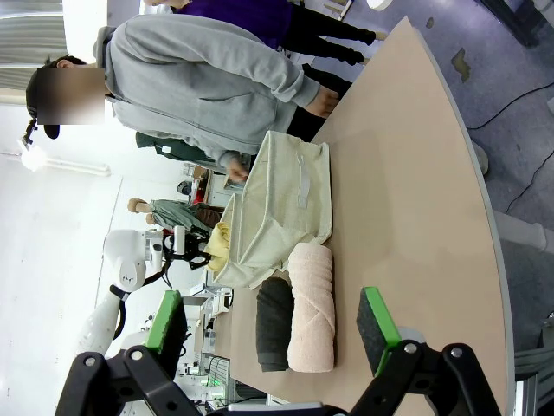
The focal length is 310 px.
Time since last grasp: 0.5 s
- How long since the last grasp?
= The last grasp was 0.5 s ago.
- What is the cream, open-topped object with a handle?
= A fabric storage basket
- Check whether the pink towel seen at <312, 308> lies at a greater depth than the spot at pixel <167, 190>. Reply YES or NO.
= NO
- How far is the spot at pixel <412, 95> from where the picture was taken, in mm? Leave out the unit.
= 406
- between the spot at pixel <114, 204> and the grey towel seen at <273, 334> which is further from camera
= spot at pixel <114, 204>
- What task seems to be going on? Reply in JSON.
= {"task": "putting rolled towels into a fabric basket"}
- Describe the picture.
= A sideways view from a gripper shows rolled towels and a cream fabric basket on a table, with a person in a grey hoodie standing beside it and a white robot arm in the background.
